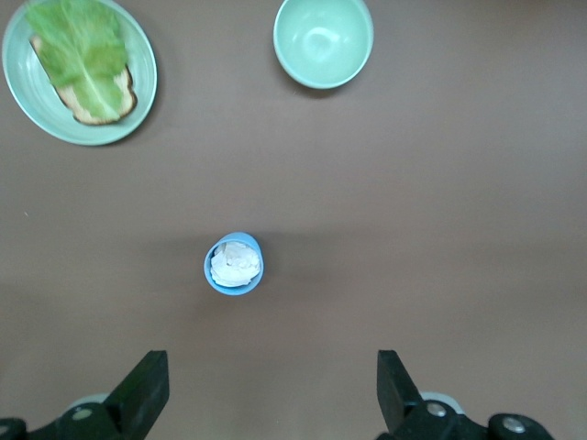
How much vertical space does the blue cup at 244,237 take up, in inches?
It's 3.8 inches tall.
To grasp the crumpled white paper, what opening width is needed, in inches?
About 2.7 inches, judging by the image.
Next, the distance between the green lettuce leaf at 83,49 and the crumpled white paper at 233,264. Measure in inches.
Around 13.8 inches, point to point.
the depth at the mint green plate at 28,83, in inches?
Estimated at 19.3 inches.
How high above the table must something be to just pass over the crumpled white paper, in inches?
Its top is 3.4 inches up.
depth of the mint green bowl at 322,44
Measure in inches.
Somewhere near 20.4 inches.
